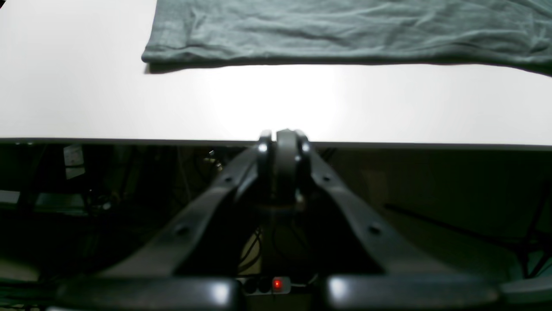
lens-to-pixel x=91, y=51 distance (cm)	19.4
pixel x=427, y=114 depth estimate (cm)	17.2
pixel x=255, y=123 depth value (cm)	16.8
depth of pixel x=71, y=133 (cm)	16.6
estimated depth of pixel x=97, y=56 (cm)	19.1
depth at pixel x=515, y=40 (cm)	19.4
